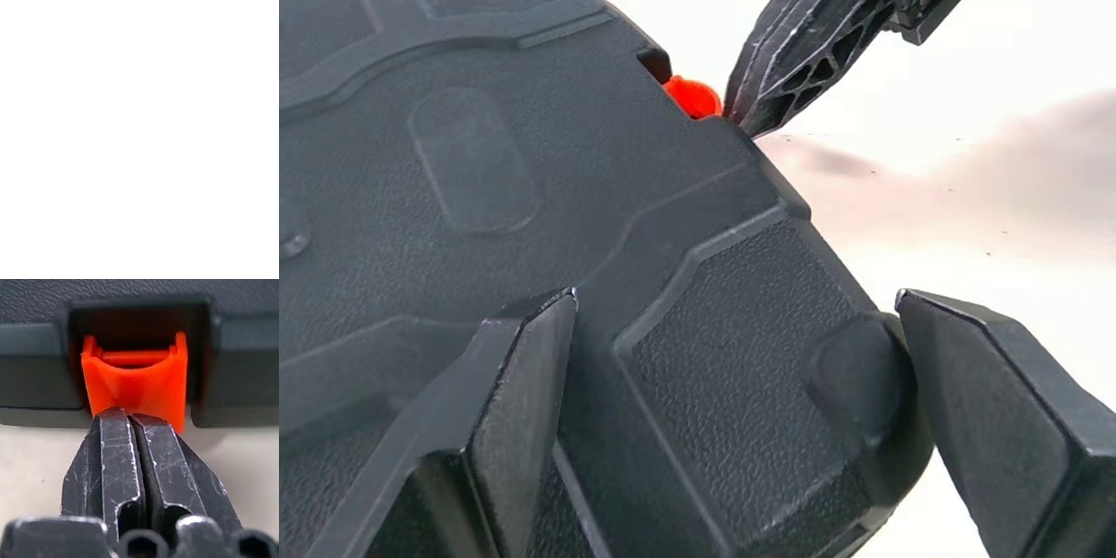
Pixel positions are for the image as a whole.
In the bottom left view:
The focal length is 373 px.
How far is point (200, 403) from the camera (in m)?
0.114
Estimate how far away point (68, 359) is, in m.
0.096
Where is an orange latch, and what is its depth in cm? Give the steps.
Pixel: (134, 380)
Endpoints: (84, 382), (187, 382)
Size in the image = 187 - 84 = 103 px
True size ≈ 2.6 cm
Depth = focal length · true size / size in the image = 373 · 2.6 / 103 = 9.4 cm
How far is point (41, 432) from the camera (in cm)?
14.3
